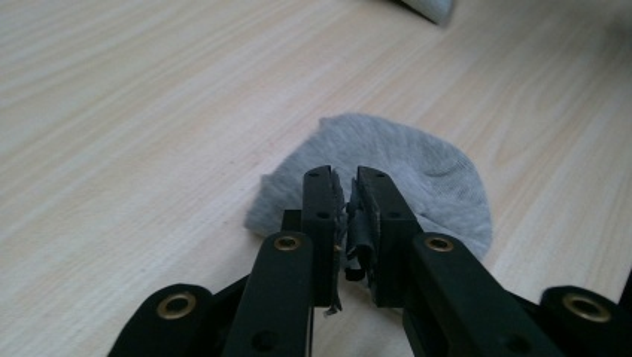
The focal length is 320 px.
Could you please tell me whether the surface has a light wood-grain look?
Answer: Yes, it does.
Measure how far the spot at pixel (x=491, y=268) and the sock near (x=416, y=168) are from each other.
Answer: approximately 5.1 cm
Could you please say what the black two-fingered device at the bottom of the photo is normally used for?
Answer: It is normally used for grasping and holding objects.
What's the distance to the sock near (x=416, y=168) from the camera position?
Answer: approximately 12.4 cm
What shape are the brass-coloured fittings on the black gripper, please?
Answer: Round, like rings.
